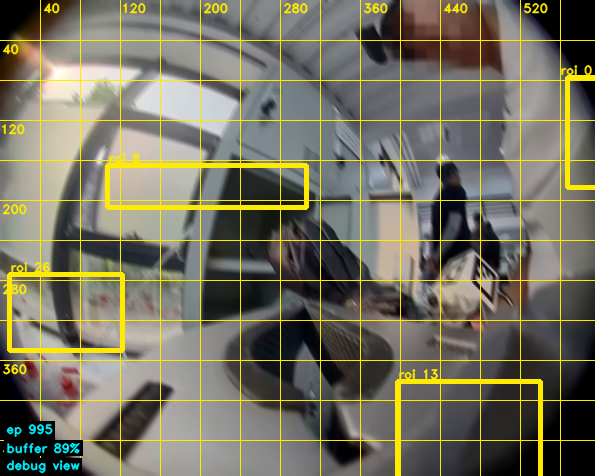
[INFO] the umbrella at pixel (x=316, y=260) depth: 16.6 cm
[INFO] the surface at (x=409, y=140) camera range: 332.9 cm
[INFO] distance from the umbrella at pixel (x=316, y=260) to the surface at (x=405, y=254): 25.1 cm
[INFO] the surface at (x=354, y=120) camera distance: 145.1 cm
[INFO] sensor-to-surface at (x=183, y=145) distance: 74.9 cm
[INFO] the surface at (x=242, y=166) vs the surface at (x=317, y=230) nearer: the surface at (x=317, y=230)
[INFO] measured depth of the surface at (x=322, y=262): 16.4 cm
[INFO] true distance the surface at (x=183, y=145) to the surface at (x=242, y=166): 100.0 cm
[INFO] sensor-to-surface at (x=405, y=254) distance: 27.7 cm
